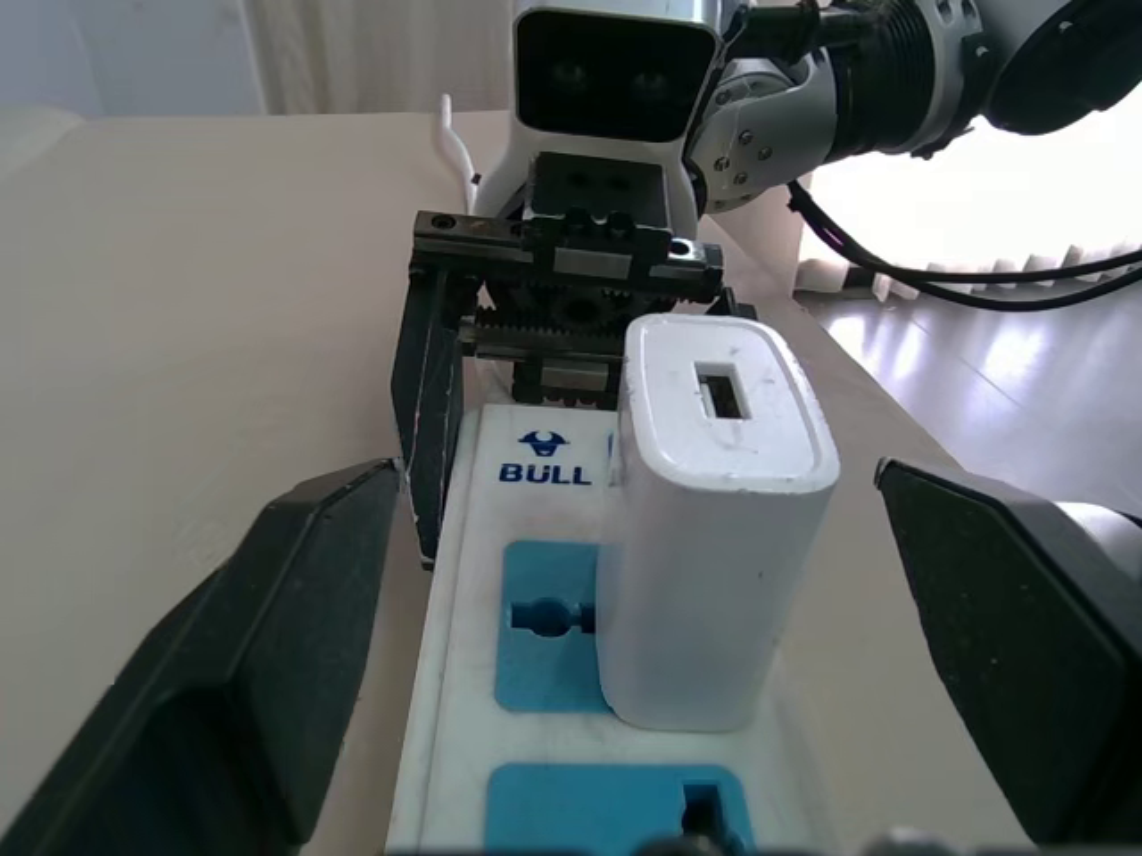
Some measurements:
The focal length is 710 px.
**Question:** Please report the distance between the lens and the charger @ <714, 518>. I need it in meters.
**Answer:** 0.085 m.

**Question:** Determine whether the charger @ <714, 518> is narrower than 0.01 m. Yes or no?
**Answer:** No.

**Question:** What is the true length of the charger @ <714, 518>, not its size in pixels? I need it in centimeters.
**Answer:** 6.5 cm.

